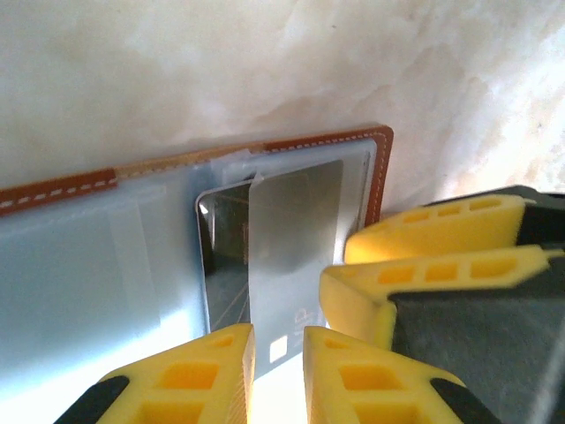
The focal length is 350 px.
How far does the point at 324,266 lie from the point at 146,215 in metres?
0.072

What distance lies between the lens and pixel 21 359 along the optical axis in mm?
82

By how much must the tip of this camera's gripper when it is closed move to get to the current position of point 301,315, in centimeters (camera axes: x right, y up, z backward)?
(0.9, -0.6, -4.5)

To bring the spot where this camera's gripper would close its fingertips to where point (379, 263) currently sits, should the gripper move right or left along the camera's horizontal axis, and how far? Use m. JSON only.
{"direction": "right", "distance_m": 0.031}

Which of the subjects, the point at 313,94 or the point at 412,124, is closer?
the point at 313,94

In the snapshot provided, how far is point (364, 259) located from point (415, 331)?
5.8cm

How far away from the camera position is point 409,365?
6.9 centimetres

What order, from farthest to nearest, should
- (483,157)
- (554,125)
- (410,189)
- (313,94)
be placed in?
(554,125) → (483,157) → (410,189) → (313,94)

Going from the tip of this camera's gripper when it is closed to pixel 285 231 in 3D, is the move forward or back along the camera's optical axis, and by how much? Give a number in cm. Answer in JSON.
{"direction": "forward", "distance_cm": 2.2}

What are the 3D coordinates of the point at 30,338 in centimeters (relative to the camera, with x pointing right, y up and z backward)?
(-5.9, -2.9, -8.2)

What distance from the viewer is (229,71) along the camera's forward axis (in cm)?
9.2

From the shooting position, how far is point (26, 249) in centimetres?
7.5

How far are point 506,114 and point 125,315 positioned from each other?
205mm

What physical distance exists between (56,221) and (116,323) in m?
0.033

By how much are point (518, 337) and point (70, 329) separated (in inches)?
4.05

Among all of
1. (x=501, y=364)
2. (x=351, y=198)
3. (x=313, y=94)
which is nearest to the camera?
(x=501, y=364)

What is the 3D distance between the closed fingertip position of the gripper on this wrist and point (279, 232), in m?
0.035

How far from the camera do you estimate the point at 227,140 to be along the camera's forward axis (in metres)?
0.100

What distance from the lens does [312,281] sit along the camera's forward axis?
134mm

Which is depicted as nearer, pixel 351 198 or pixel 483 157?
pixel 351 198

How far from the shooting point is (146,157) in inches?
3.53

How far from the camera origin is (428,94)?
142mm

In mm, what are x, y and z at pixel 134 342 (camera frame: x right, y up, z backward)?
(-40, -36, -98)

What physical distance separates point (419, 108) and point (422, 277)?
81 mm

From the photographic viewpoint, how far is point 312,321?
0.475 feet

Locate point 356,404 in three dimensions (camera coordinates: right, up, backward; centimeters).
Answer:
(1.3, -3.1, -5.7)

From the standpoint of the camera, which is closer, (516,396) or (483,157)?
(516,396)
